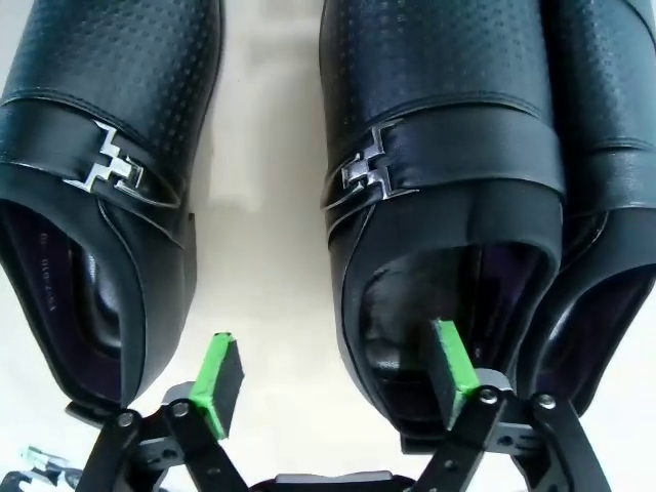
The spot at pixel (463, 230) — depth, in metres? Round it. Maybe 0.09 metres.
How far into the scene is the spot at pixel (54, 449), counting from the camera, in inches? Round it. Roughly 14 inches.
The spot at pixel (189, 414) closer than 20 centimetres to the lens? Yes
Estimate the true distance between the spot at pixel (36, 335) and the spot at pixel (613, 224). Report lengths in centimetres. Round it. That's roughly 23 centimetres.
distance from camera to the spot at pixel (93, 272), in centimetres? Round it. Its depth is about 16 centimetres.
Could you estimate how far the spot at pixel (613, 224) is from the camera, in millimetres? About 98 millimetres from the camera.
